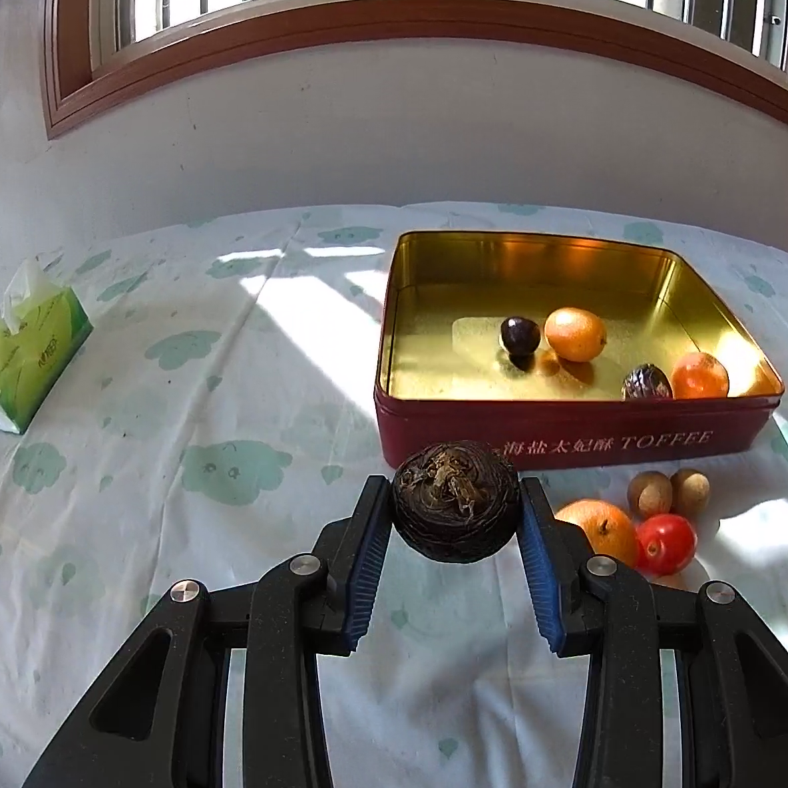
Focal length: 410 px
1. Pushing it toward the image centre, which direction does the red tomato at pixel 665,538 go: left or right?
Left
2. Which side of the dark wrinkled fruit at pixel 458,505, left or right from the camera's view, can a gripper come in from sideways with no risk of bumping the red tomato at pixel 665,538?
Left
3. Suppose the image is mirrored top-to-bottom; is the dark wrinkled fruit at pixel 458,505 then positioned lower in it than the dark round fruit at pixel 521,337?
No
